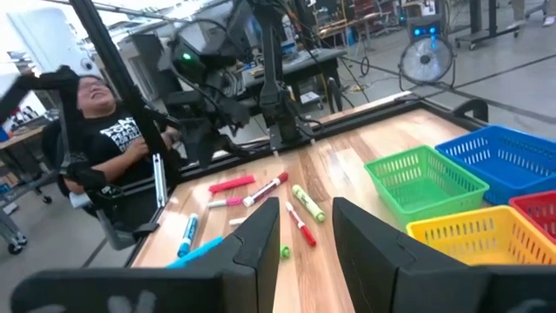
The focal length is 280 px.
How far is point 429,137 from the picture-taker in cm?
60.7

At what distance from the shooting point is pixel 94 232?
2640 mm

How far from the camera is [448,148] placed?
46.5cm

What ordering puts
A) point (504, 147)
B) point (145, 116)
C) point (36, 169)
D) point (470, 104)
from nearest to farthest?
point (504, 147) < point (470, 104) < point (145, 116) < point (36, 169)

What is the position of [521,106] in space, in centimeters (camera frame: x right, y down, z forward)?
(198.4, -42.5, 227.9)

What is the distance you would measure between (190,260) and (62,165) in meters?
0.538

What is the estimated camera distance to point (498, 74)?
2942 mm

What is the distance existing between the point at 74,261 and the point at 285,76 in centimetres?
233.1

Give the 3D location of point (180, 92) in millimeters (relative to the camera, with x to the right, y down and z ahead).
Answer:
(-178, -119, 508)

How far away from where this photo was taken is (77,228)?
2827 mm

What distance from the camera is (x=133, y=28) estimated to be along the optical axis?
406.5cm

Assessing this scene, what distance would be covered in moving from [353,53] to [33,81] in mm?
4500

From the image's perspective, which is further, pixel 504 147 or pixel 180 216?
pixel 180 216

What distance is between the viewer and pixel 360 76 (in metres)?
4.091

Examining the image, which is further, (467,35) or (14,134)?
(467,35)

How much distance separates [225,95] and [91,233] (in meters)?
2.796

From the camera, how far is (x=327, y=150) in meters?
0.710
